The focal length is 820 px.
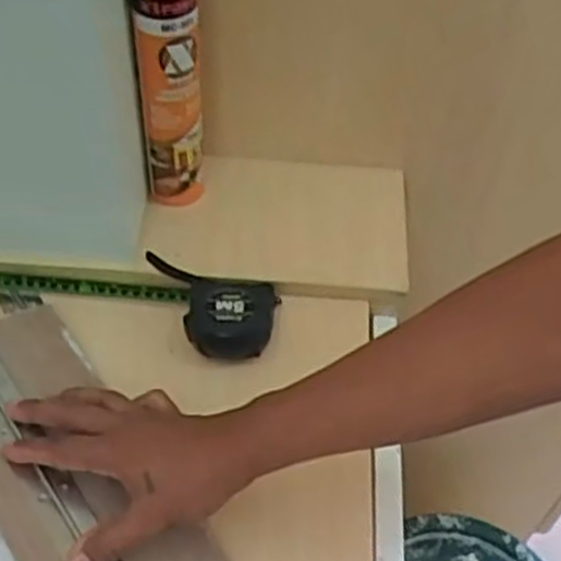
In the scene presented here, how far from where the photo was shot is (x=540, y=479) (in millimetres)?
1295

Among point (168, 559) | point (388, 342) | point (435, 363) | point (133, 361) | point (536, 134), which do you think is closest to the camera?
point (435, 363)

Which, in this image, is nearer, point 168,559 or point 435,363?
point 435,363

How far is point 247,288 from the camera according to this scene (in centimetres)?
66.9

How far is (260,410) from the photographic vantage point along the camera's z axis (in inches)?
20.18

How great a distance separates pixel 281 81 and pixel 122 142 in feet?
0.47

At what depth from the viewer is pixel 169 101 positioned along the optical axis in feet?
2.25

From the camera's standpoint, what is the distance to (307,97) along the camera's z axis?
72.0 centimetres

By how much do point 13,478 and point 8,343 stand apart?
0.13 meters

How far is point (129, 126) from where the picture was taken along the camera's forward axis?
702 millimetres

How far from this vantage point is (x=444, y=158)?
74.2cm

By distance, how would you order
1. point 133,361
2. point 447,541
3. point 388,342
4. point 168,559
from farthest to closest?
point 447,541, point 133,361, point 168,559, point 388,342

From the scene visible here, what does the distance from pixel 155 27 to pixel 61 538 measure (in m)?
0.39

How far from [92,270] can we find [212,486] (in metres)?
0.28

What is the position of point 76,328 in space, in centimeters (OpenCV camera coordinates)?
(-16.9, 4.0, 67.7)

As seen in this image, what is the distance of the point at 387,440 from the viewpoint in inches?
18.74

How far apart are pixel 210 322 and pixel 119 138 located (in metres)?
0.18

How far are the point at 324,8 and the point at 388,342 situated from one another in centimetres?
27.7

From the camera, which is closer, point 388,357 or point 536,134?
point 388,357

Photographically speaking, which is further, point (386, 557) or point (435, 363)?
point (386, 557)

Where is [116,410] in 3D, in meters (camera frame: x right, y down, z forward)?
(-0.116, 0.091, 0.569)

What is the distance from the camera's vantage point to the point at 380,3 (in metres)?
0.63

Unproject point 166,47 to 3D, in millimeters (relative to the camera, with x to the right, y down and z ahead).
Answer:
(-89, -180, 643)
